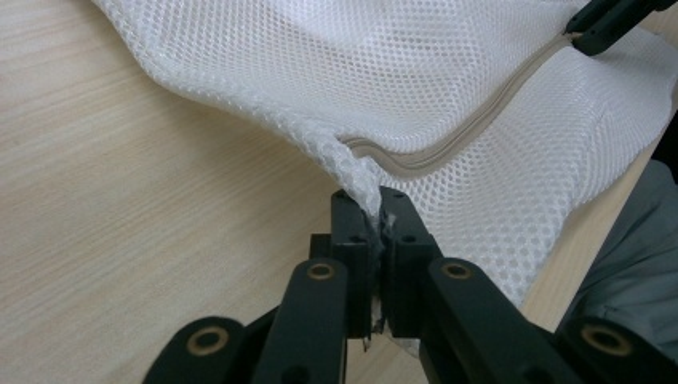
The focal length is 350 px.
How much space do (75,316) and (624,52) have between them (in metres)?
0.381

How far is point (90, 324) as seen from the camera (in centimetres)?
11.7

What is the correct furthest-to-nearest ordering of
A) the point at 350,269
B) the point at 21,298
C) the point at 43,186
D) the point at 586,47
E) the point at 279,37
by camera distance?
the point at 586,47
the point at 279,37
the point at 43,186
the point at 21,298
the point at 350,269

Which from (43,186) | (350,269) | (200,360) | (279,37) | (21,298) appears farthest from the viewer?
(279,37)

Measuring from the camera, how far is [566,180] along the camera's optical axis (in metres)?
0.155

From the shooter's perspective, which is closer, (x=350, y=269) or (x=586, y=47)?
(x=350, y=269)

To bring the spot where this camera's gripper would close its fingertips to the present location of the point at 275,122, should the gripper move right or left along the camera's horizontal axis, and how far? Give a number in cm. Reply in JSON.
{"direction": "left", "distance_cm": 3.0}

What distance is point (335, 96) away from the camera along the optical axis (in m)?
0.190

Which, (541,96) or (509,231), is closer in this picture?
(509,231)

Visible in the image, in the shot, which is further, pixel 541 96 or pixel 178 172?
pixel 541 96

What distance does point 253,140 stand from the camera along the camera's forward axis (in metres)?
0.175

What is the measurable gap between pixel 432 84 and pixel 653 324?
0.732 feet

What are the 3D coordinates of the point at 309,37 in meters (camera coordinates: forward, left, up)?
(0.205, 0.017, 0.091)

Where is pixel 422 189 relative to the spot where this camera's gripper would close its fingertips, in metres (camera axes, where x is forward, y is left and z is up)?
(0.051, -0.030, 0.007)

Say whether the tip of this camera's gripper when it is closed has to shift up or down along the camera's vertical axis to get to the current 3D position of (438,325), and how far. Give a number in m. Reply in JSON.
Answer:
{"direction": "down", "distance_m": 0.020}

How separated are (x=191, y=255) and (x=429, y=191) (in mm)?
109

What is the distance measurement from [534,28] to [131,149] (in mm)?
276

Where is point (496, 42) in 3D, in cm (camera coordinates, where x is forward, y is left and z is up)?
(23.0, -10.7, 10.0)

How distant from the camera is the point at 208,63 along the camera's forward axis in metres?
0.182

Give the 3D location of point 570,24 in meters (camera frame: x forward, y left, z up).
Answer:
(0.262, -0.178, 0.127)

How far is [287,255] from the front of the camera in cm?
14.8

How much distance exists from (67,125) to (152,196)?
53 millimetres

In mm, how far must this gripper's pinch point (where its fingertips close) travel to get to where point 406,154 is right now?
64

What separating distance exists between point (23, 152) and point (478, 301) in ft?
0.582

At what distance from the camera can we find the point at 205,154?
0.163 meters

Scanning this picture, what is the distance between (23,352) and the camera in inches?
4.27

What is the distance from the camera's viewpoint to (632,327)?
0.756 ft
